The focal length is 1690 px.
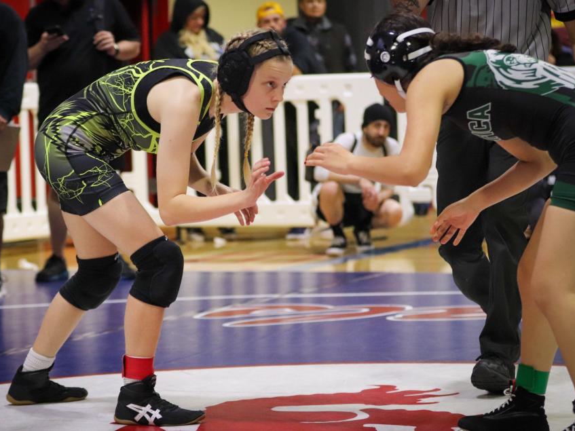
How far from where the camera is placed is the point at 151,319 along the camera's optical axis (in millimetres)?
5518

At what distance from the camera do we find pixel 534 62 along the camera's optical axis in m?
5.00

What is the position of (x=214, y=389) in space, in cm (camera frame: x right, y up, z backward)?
(-27, -65, -623)

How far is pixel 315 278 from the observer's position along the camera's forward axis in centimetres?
1125

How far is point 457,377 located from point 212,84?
5.40 feet

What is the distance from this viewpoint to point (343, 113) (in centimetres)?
1555

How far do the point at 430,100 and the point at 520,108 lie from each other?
0.95 feet

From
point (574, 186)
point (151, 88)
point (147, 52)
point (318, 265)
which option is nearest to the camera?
point (574, 186)

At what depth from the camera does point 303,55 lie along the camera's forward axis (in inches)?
615

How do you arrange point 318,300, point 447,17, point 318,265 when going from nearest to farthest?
1. point 447,17
2. point 318,300
3. point 318,265

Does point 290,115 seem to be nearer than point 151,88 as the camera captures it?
No

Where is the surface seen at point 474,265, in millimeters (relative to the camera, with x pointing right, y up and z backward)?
(721, -191, -6487)

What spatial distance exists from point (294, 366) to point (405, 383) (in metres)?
0.71

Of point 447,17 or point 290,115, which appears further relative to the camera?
point 290,115

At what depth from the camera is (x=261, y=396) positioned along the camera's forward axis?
237 inches

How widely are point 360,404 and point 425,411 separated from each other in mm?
295

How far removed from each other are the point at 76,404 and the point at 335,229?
26.7ft

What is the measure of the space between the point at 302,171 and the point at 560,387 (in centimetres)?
920

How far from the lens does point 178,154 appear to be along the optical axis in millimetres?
5321

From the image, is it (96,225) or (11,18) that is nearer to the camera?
(96,225)

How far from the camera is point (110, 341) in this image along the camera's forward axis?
7.93 meters

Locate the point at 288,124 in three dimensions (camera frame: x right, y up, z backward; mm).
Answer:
(13, 846, -15672)

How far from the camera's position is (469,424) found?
5243 millimetres
